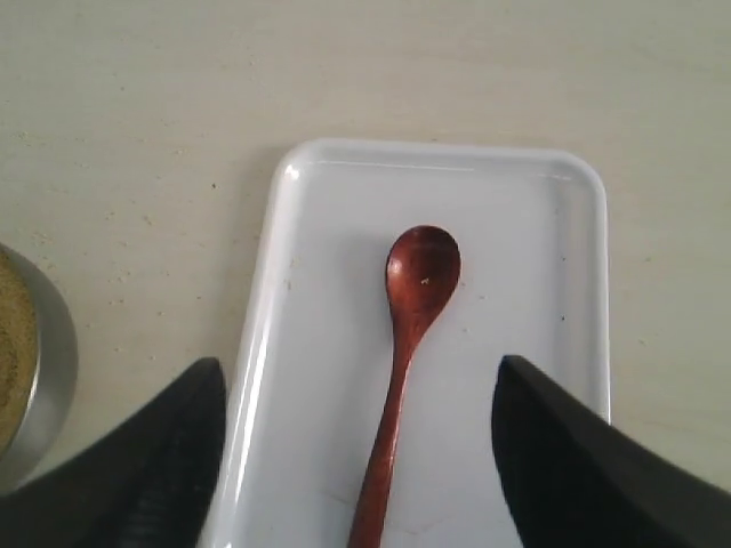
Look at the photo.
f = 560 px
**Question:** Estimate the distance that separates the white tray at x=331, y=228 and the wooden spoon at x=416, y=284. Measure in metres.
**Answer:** 0.065 metres

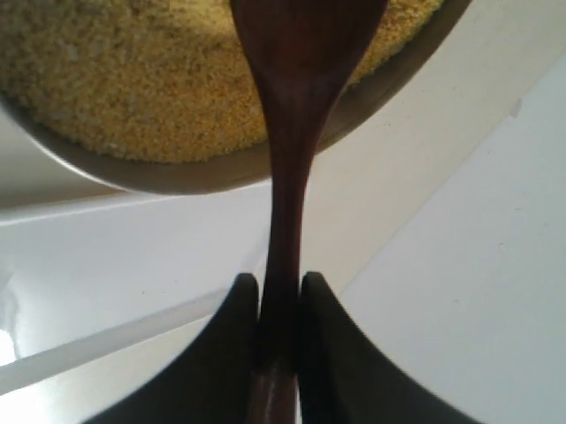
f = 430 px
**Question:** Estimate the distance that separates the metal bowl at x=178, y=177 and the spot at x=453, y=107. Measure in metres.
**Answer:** 0.290 metres

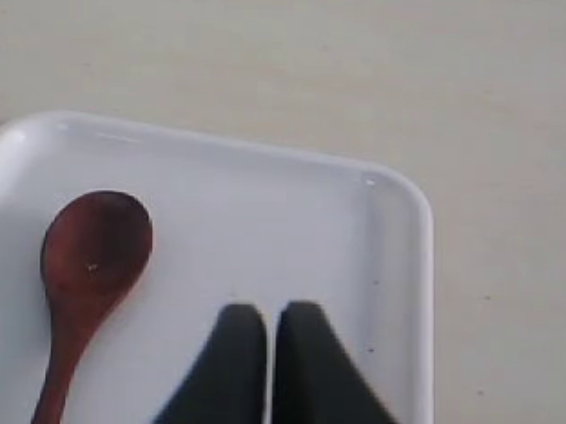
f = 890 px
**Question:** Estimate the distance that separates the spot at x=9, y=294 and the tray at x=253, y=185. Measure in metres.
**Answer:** 0.115 metres

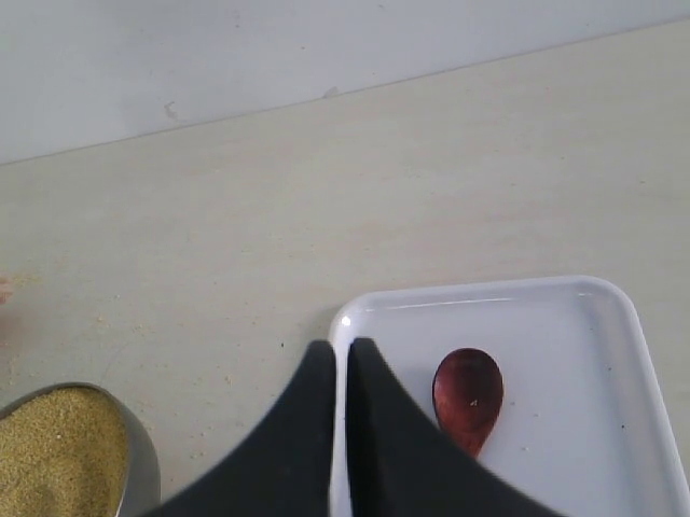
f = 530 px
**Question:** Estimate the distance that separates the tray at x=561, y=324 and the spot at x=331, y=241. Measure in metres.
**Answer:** 0.197 metres

